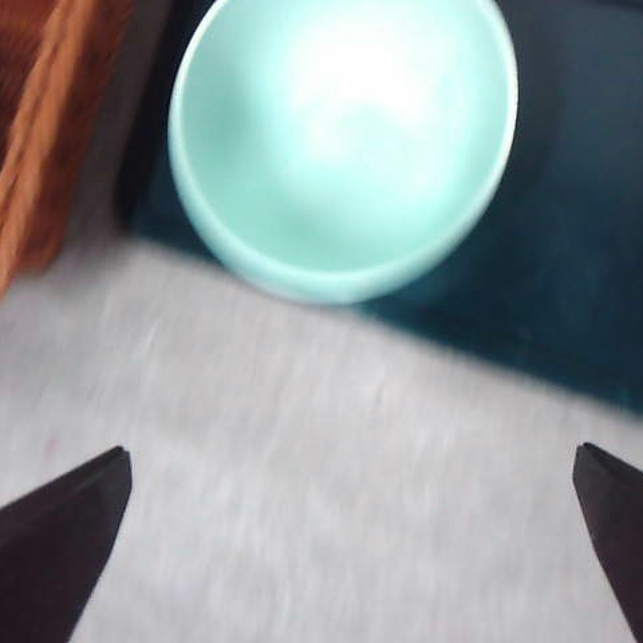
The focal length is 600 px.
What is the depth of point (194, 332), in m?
0.275
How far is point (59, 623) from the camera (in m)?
0.099
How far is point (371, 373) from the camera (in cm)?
25.8
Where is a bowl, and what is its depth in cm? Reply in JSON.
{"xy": [342, 141], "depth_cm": 25.4}
